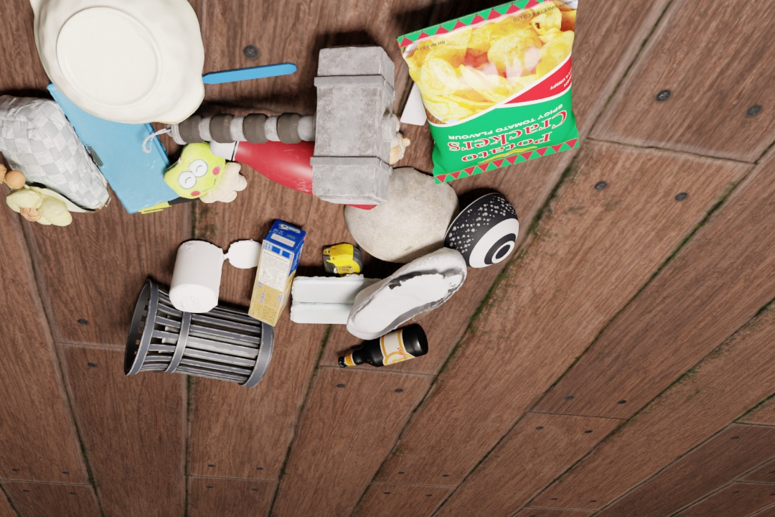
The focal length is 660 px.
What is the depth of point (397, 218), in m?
0.96
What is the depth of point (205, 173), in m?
0.90
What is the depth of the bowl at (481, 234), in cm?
98.4
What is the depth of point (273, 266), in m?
1.06
